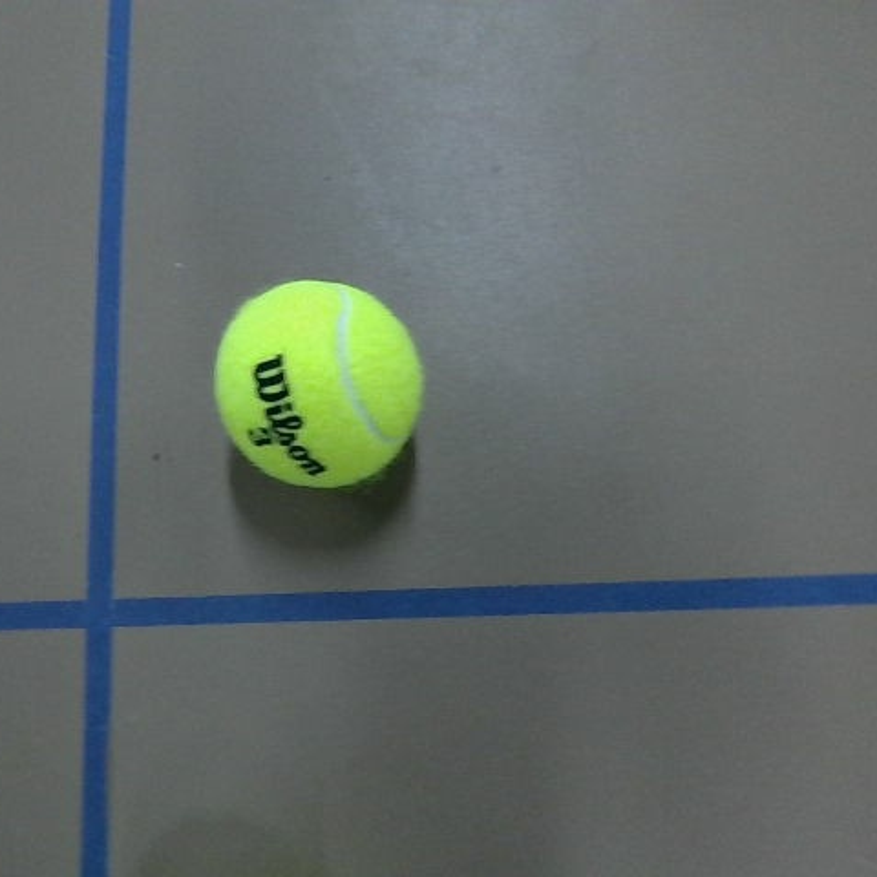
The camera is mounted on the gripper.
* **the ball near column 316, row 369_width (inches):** 2.6
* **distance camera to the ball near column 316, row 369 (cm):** 25.7
